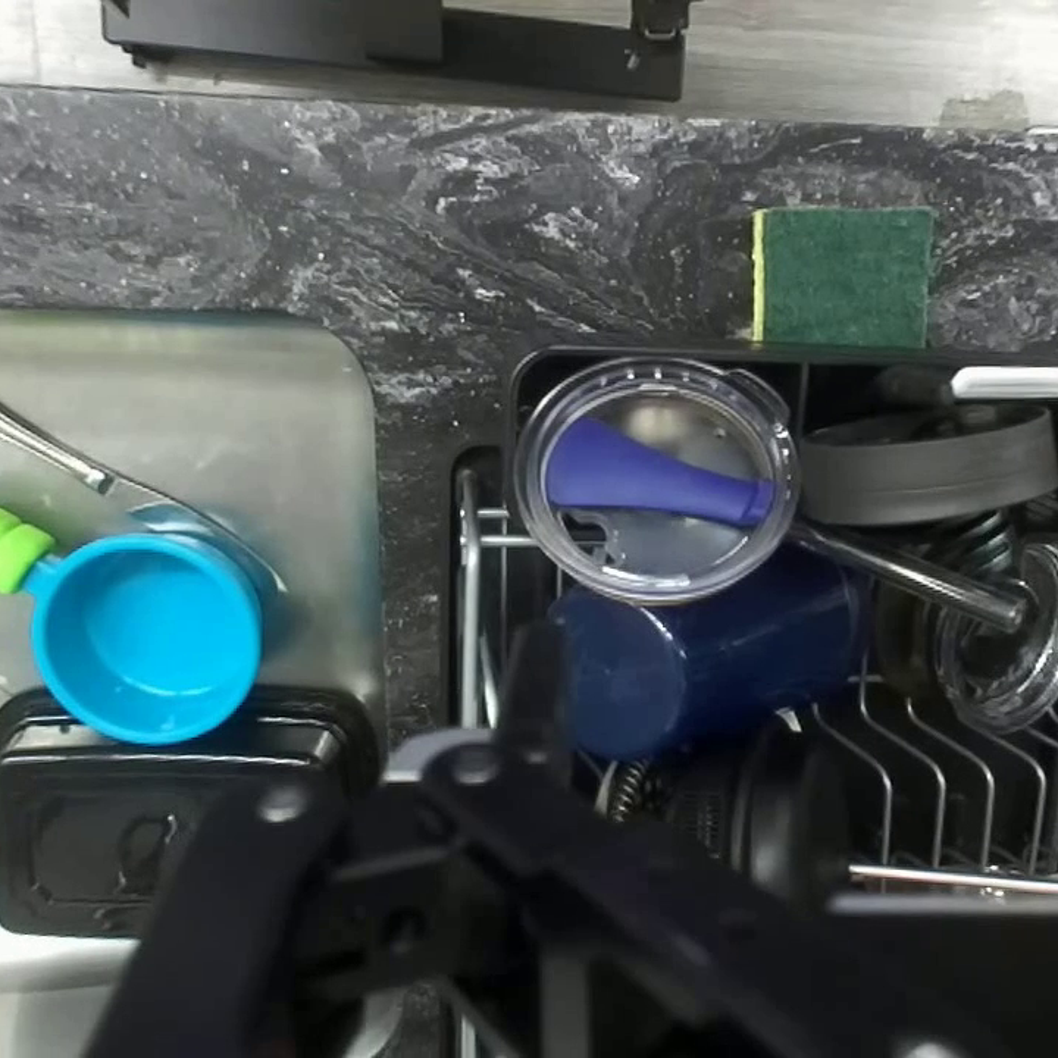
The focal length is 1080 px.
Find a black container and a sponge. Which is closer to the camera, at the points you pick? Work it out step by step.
Black container: pixel (100, 803), depth ≈ 60.5 cm
Sponge: pixel (844, 259), depth ≈ 49.2 cm
Comparison: 49.2 < 60.5
Answer: sponge
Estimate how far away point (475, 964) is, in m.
0.116
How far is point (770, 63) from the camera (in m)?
1.364
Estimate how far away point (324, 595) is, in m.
0.631
